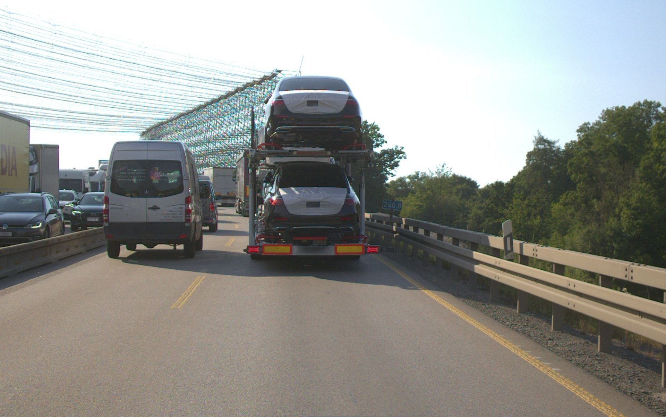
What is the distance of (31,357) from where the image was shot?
10866 millimetres

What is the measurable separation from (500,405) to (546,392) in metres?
0.61

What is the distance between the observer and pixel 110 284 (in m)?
19.6

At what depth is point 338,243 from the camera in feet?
78.4

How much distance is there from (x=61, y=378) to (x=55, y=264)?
48.7ft

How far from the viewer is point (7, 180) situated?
3670cm

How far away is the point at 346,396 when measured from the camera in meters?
9.09

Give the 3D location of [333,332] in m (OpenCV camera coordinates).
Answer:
(0.03, 1.41, 13.25)

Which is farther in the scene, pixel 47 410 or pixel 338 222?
pixel 338 222

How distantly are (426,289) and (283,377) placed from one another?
31.1 feet

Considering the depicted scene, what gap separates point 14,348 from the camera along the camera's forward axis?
451 inches

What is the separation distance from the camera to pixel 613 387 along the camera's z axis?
31.2 feet

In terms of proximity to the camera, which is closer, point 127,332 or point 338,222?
point 127,332

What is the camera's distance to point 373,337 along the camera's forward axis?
499 inches

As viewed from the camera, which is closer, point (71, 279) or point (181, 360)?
point (181, 360)

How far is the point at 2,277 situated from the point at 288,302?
543 centimetres

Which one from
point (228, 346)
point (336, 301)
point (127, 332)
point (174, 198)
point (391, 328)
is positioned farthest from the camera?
point (174, 198)

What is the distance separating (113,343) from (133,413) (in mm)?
3781

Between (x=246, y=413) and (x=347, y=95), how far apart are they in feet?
46.6

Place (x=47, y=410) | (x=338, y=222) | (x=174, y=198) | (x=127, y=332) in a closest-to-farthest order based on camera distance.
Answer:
(x=47, y=410) → (x=127, y=332) → (x=338, y=222) → (x=174, y=198)

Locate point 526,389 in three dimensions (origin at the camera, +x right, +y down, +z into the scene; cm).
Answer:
(155, 145, 940)

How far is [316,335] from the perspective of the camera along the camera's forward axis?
12.8m

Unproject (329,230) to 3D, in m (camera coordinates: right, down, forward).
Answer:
(-0.03, 0.48, 22.05)
